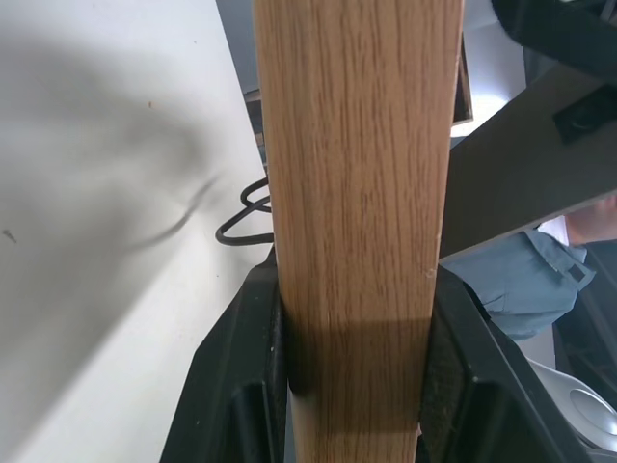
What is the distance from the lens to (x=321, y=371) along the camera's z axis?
73 millimetres

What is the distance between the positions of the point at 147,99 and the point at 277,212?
0.248m

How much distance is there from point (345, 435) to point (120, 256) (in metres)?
0.174

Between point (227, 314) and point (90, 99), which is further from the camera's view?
point (90, 99)

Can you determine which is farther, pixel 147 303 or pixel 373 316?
pixel 147 303

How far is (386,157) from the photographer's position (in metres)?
0.060

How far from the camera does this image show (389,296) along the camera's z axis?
67 mm

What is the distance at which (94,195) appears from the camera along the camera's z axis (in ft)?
0.653

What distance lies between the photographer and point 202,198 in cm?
33.4

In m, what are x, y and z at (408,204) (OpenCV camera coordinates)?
(0.016, -0.005, 0.062)

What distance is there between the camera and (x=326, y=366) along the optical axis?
73 mm

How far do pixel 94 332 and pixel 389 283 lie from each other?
0.166 metres

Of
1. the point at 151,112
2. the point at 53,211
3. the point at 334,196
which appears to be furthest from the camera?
the point at 151,112

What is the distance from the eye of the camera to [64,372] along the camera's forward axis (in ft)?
0.520

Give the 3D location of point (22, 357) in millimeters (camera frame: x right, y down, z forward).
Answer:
(-108, 47, 142)

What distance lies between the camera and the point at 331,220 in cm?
6.3

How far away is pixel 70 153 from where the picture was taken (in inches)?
7.33

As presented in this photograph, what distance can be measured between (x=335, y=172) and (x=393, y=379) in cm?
4.2

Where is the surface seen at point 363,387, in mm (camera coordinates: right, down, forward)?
(11, 30, 74)

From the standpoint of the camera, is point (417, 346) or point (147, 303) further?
point (147, 303)

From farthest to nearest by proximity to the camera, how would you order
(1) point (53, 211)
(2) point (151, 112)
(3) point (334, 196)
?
(2) point (151, 112), (1) point (53, 211), (3) point (334, 196)

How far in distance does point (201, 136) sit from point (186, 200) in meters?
0.083

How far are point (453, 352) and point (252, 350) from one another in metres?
0.032
